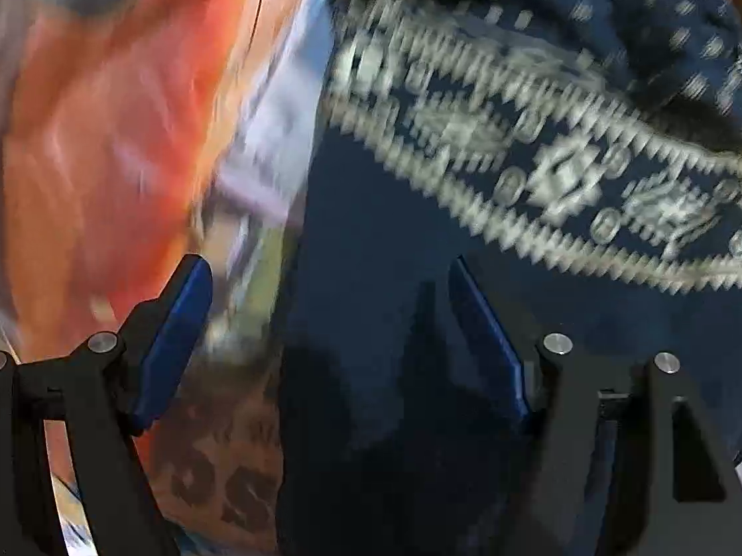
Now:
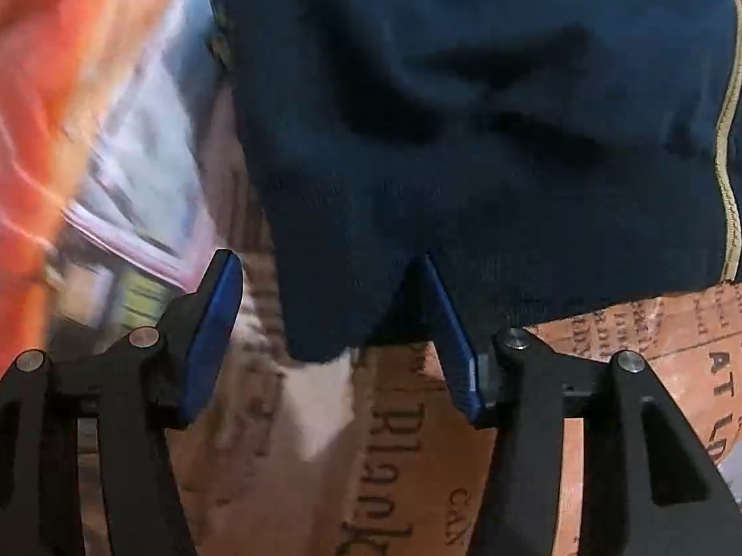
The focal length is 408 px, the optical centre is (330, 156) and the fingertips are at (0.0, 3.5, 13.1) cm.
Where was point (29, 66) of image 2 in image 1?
[181, 52]
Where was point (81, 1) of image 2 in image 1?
[224, 2]
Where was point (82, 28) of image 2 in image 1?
[226, 24]
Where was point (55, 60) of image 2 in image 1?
[204, 49]
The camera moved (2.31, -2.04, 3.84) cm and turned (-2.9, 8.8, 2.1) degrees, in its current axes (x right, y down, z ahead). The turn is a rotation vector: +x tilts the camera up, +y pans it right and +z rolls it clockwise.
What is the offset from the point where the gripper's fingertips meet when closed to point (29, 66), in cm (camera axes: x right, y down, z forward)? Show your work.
Match in image 1: (181, 52)
Lens distortion: too large to triangulate
Depth by eye ≈ 13.8 cm
Right of the camera ≈ -13.0 cm
Down from the camera ≈ -3.9 cm
From the fingertips = (right, down, depth) - fingertips = (-13.0, -3.9, 13.8) - (0.0, 3.5, 13.1) = (-13.0, -7.4, 0.7) cm
Is that point where the fingertips would close? no
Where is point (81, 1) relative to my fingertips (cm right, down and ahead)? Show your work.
Match in image 1: (224, 2)
Lens distortion: too large to triangulate
Depth by eye ≈ 15.7 cm
Right of the camera ≈ -11.8 cm
Down from the camera ≈ -7.4 cm
From the fingertips = (right, down, depth) - fingertips = (-11.8, -7.4, 15.7) - (0.0, 3.5, 13.1) = (-11.8, -10.9, 2.6) cm
Is that point where the fingertips would close? no
